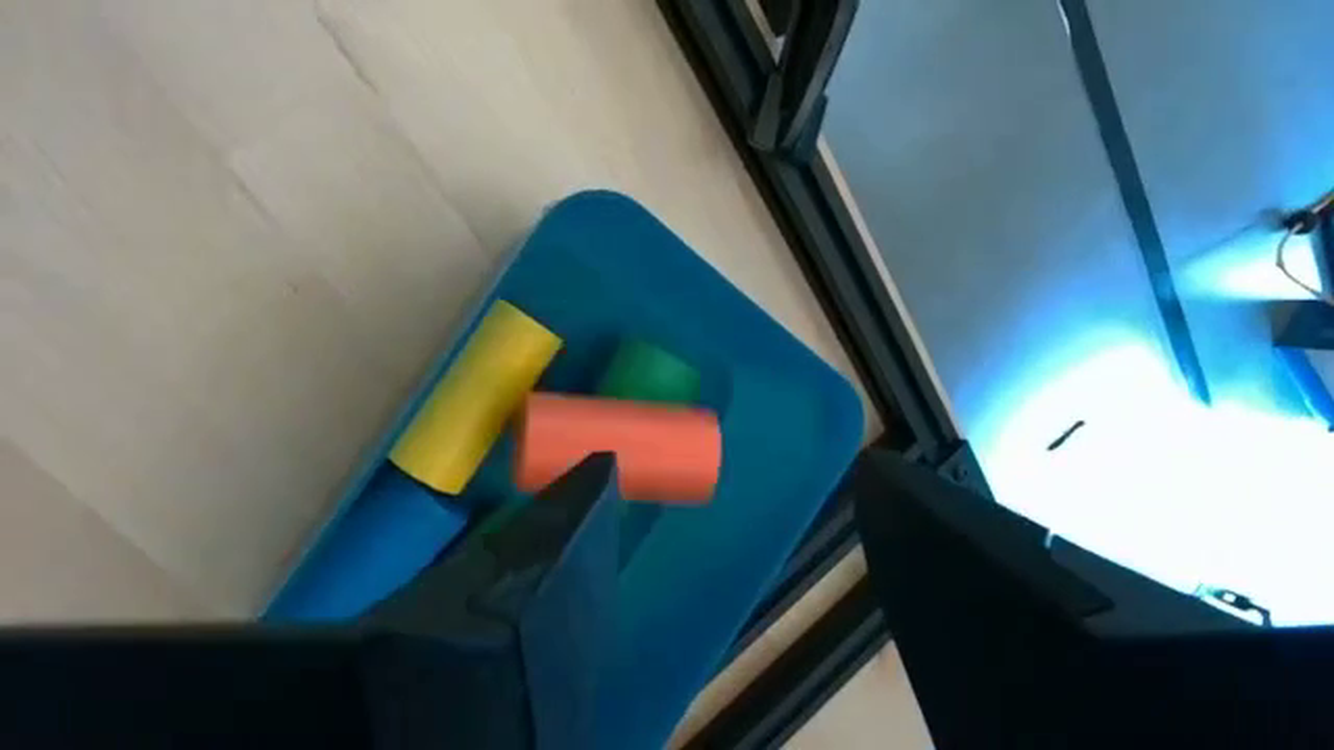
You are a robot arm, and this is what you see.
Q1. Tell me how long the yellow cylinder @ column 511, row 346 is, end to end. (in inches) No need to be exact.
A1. Probably 2 inches.

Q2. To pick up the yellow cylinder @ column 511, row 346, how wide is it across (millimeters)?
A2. Approximately 23 millimeters.

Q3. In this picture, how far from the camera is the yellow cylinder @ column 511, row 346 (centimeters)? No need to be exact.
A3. About 21 centimeters from the camera.

